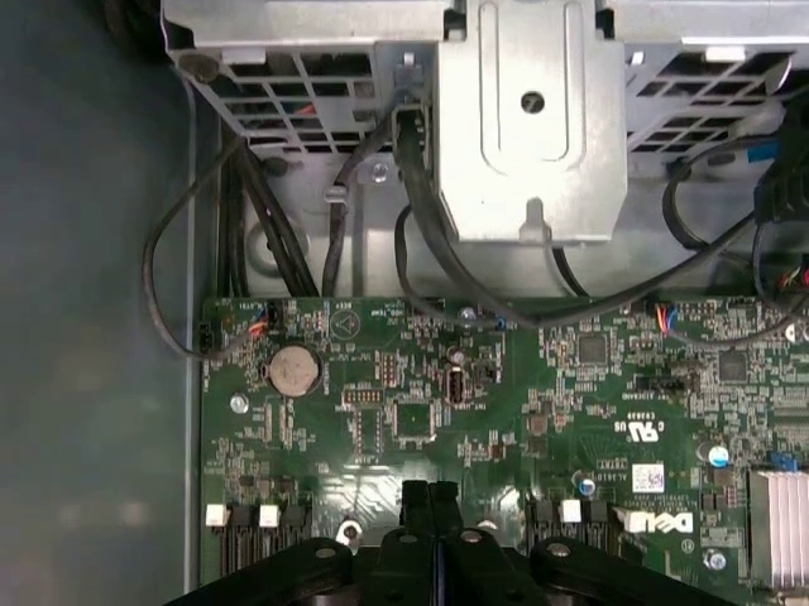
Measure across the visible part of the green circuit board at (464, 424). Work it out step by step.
Real size ~ 23.6 cm
Endpoints: (203, 389), (769, 465)
Size in the image = sqrt((769 - 203)**2 + (465 - 389)**2) = 571 px
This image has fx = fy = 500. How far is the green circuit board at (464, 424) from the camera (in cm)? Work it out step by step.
Depth = focal length * real size / size in the image = 500 * 23.6 / 571 = 20.7 cm
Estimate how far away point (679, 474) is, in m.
0.204
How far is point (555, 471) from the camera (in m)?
0.205
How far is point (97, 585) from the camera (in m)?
0.143
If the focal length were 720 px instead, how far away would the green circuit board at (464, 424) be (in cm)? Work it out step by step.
Depth = focal length * real size / size in the image = 720 * 23.6 / 571 = 29.8 cm
